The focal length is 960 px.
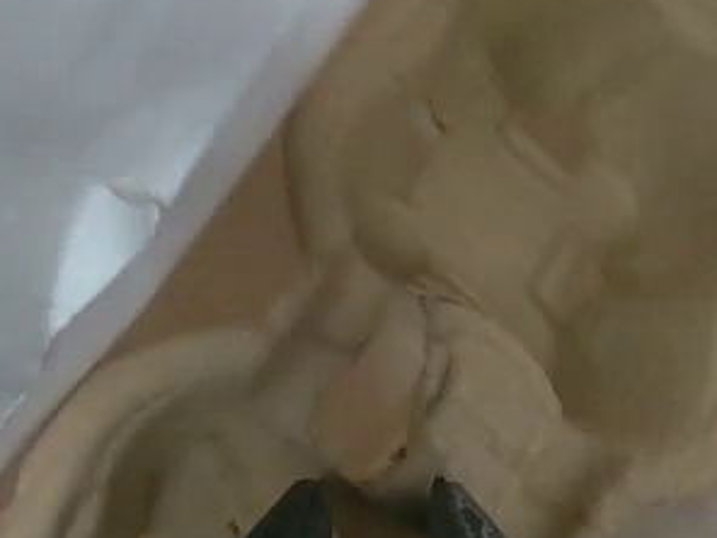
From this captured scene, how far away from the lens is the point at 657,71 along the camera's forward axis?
0.152m

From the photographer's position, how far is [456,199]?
160 millimetres

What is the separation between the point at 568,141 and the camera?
0.161 metres

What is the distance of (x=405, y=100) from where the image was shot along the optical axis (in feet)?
0.511

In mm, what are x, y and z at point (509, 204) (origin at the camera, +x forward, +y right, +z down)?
(160, 25, -10)

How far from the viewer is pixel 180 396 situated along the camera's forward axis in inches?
5.51

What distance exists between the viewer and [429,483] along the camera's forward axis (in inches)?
5.77

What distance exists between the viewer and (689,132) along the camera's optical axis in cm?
15.4

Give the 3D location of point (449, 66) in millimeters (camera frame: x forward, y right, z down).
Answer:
(158, 15, -32)

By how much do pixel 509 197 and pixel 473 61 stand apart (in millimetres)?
23

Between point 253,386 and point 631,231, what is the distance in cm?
6.8

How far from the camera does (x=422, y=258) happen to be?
6.18 inches

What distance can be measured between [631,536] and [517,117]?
2.84 inches

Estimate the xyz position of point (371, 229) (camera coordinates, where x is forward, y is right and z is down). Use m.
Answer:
(0.156, 0.002, -0.006)

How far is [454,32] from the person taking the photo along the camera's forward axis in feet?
0.513

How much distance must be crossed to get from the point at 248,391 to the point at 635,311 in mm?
65
